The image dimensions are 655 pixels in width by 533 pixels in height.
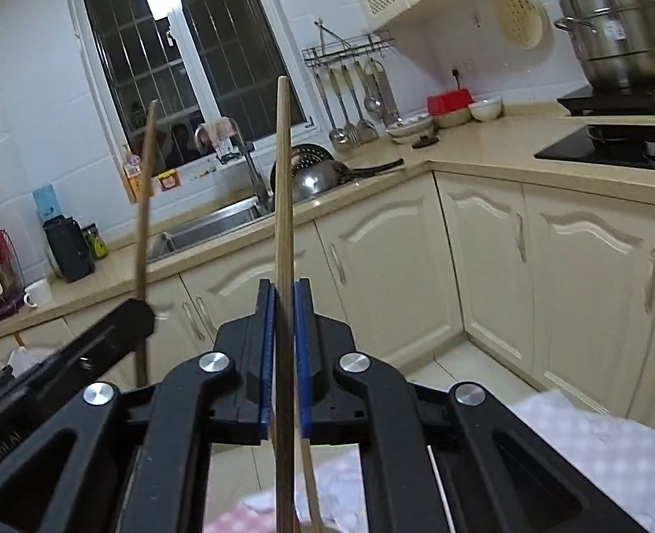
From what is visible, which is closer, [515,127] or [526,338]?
[526,338]

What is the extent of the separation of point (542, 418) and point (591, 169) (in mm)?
544

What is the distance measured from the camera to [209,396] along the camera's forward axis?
0.243ft

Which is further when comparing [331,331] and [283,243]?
[283,243]

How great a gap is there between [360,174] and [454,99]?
27.67 inches

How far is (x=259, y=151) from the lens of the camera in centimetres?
157.2

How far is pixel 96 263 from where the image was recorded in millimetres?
1336

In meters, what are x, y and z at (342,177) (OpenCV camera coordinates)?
(0.051, -0.292, 1.213)

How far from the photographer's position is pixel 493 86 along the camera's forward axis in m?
1.38

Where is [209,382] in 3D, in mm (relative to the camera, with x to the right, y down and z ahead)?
(-24, 26, 75)

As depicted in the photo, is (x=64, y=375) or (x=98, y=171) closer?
(x=64, y=375)

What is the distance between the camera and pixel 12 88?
106.1 cm

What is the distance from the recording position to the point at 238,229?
3.666ft

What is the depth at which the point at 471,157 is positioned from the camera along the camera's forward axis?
1.00 m

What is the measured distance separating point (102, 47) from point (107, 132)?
425 mm

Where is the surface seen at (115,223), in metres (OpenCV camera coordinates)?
(-0.918, -0.161, 1.430)

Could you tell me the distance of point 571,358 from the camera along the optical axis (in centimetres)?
85.1

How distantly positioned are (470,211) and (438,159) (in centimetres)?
19.2

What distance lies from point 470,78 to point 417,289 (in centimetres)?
101.6

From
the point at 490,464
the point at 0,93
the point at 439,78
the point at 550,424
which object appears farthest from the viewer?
the point at 439,78

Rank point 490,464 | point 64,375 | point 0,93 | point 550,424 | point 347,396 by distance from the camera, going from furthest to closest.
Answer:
1. point 0,93
2. point 550,424
3. point 64,375
4. point 347,396
5. point 490,464

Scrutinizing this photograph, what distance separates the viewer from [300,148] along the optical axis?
1.38 metres

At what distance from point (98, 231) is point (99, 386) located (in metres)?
1.65
